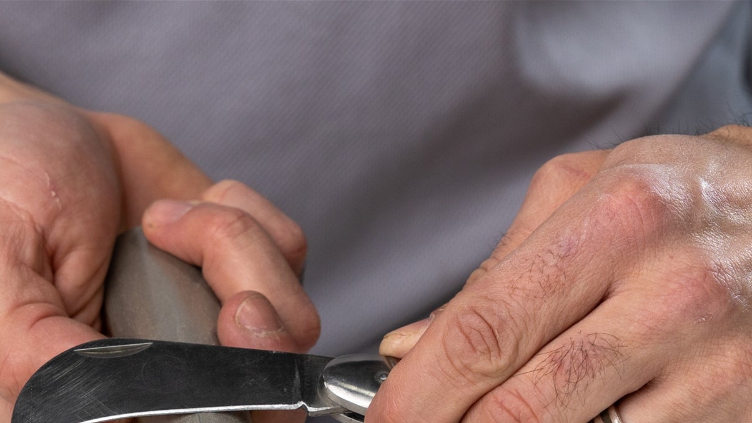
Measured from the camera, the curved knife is 35.8 centimeters away.
